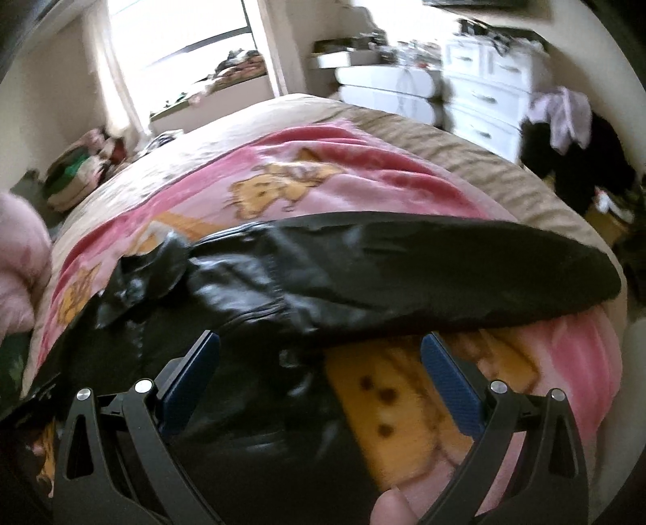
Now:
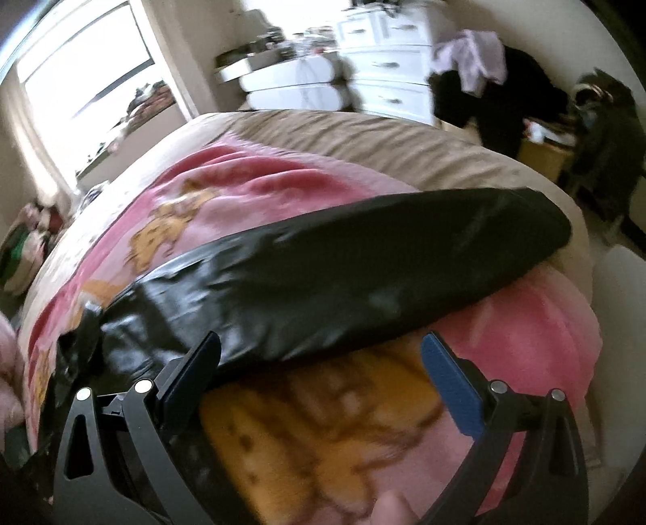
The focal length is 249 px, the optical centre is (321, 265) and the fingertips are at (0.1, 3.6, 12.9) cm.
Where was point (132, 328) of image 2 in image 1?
[243, 268]
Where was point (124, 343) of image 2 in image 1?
[227, 281]
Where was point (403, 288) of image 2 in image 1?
[518, 294]
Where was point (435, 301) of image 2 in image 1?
[537, 308]
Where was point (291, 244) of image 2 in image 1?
[439, 236]
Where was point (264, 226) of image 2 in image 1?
[409, 214]
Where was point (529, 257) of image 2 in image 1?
[592, 298]
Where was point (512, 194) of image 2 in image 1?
[589, 250]
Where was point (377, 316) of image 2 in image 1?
[501, 308]
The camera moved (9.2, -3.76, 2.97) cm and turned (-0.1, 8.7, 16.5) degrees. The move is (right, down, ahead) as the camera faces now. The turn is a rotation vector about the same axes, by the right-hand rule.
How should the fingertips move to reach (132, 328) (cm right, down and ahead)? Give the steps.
Match in image 1: (243, 268)
Lens distortion: too large to triangulate
Depth by eye: about 19.8 cm
Right of the camera: about -19.7 cm
Down from the camera: about 6.6 cm
From the fingertips = (right, down, depth) - fingertips = (-19.7, 6.6, 19.8) - (0.1, 3.6, 12.9) = (-19.8, 3.0, 6.9) cm
Between the fingers? no
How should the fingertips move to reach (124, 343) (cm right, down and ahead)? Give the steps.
Match in image 1: (227, 281)
Lens distortion: too large to triangulate
Depth by eye: about 19.0 cm
Right of the camera: about -20.7 cm
Down from the camera: about 8.3 cm
From the fingertips = (right, down, depth) - fingertips = (-20.7, 8.3, 19.0) - (0.1, 3.6, 12.9) = (-20.8, 4.7, 6.1) cm
Between the fingers? no
